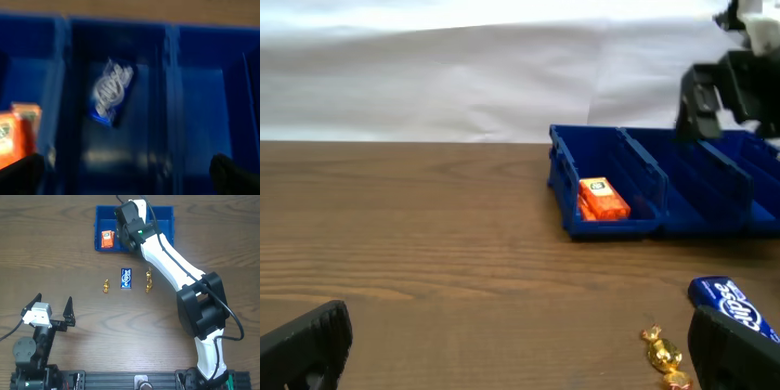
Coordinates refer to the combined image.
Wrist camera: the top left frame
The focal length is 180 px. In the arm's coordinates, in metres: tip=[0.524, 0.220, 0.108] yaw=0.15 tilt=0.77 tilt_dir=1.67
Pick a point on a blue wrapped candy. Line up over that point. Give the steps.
Blue wrapped candy: at (111, 92)
Going straight down, the gripper lands at: (125, 151)
Error right in the image ≈ -0.018 m
Error up in the image ≈ 0.064 m
Image right, in the arm's axes = (cos(yaw), sin(yaw)) = (cos(0.15), sin(0.15)) = (0.989, 0.149)
Image up, in the arm's axes = (-sin(yaw), cos(yaw)) = (-0.149, 0.989)
Move = error right × image right + error up × image up = -0.018 × (0.989, 0.149) + 0.064 × (-0.149, 0.989) = (-0.027, 0.061) m
New position = tip + move = (0.524, 0.220) + (-0.027, 0.061) = (0.497, 0.281) m
Length of the move = √((-0.027)² + 0.061²) = 0.067 m
Already lined up (within 0.02 m)? 0.067 ≥ 0.02, so no
